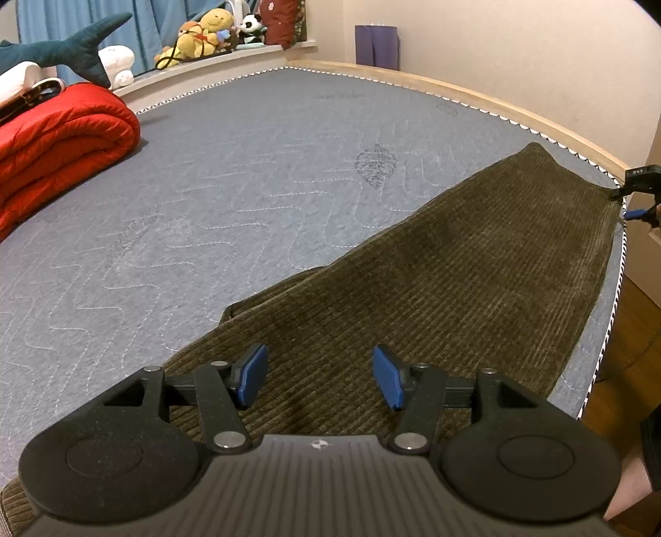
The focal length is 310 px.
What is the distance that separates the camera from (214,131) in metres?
0.682

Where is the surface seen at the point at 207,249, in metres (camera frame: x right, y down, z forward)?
(-0.147, -0.032, 0.365)

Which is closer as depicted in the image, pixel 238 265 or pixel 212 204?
pixel 238 265

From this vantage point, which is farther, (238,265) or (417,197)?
(417,197)

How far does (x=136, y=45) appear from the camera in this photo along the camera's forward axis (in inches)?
46.17

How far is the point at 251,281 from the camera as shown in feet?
1.060

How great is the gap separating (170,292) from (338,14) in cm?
172.3

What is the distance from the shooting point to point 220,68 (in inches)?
44.23

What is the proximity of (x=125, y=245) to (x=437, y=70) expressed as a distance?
138.4 cm

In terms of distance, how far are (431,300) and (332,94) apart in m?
0.829

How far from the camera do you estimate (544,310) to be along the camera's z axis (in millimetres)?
254

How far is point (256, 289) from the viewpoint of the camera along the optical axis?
12.40 inches

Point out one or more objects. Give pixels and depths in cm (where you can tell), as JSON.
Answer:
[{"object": "grey quilted mattress", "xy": [206, 186], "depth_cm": 48.1}, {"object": "purple roll", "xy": [377, 45], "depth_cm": 110.4}, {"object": "folded red quilt", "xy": [62, 136]}, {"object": "shark plush", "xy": [70, 49]}]

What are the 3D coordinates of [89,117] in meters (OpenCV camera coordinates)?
(-0.563, -0.378, 0.499)

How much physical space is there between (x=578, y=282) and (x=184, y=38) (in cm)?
171.6

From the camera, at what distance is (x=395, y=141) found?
1.852 feet

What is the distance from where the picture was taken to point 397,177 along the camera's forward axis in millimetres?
460

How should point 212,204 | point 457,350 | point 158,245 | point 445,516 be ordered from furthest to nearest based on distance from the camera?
point 212,204 > point 158,245 > point 457,350 > point 445,516
